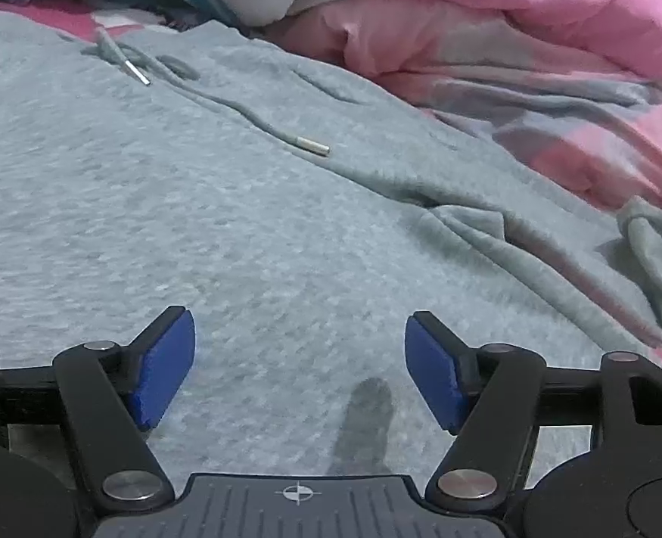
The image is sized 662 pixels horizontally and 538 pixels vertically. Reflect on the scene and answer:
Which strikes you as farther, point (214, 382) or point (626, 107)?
point (626, 107)

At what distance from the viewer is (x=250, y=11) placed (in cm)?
49.8

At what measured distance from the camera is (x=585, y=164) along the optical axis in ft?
1.677

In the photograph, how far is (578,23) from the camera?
497 millimetres

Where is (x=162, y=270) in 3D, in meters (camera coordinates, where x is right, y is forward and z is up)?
(-0.054, 0.177, -0.001)

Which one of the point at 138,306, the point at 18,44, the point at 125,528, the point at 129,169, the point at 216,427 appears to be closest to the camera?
the point at 125,528

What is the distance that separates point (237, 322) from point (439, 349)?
7.7 cm

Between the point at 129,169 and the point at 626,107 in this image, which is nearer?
the point at 129,169

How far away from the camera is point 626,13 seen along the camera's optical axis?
482 millimetres

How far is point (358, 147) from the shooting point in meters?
0.348

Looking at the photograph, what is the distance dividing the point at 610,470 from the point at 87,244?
0.529 feet

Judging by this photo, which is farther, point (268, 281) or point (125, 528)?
point (268, 281)

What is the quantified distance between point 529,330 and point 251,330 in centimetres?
12.8

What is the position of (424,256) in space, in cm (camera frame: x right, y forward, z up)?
(4.2, 25.2, 0.5)

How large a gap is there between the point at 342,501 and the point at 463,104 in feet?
1.736

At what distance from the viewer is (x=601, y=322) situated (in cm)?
24.5

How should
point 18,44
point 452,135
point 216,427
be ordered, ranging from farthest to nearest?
point 452,135, point 18,44, point 216,427

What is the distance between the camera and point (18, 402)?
0.083 metres

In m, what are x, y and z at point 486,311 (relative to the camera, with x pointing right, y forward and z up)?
(0.066, 0.235, -0.019)

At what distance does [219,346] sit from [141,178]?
0.083 meters

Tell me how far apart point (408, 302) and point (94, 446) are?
0.516 ft

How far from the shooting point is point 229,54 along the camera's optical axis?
0.392m

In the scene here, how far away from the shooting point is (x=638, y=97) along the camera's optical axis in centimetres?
52.2
